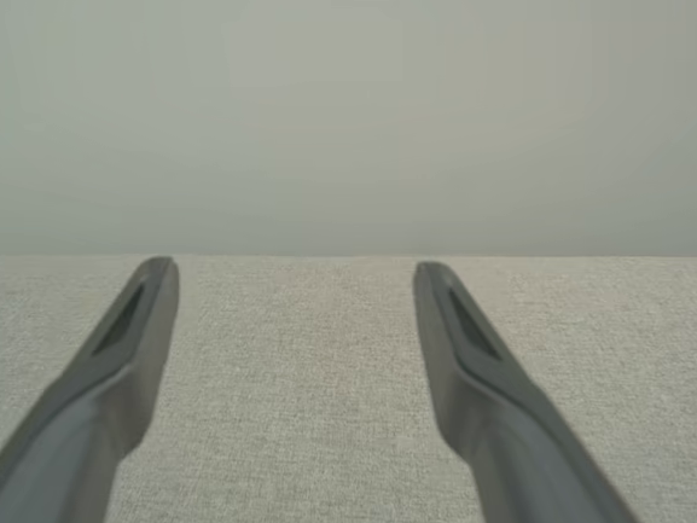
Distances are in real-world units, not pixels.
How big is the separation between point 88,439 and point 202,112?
0.587 m

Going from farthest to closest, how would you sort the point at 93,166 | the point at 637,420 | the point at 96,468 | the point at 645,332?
the point at 93,166 > the point at 645,332 > the point at 637,420 > the point at 96,468

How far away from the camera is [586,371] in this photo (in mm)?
333

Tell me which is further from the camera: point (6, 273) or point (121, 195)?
point (121, 195)

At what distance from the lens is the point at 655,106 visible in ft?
1.863

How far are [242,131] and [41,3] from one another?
0.820ft

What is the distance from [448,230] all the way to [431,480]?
16.30 inches

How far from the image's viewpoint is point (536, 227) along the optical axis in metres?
0.643

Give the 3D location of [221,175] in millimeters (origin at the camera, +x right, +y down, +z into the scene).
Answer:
(-143, -96, 652)

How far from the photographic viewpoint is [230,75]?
58.9cm

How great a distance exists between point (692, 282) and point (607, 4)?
25.7 centimetres

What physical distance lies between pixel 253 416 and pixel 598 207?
1.505ft

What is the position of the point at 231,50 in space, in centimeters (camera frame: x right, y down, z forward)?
(-11.8, -21.3, 57.5)

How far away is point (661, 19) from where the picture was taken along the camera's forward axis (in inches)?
20.80

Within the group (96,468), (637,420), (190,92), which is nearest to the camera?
(96,468)

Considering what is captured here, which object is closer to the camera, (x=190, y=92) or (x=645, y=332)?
(x=645, y=332)

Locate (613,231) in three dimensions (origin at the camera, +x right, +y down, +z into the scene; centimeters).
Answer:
(26.5, -3.2, 63.6)

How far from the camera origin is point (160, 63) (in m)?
0.591

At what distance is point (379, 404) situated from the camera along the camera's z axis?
308 millimetres

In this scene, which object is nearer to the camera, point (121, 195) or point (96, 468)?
point (96, 468)

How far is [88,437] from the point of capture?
0.230 feet

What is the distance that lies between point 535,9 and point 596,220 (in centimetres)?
22.3

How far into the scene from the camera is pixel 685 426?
11.72 inches
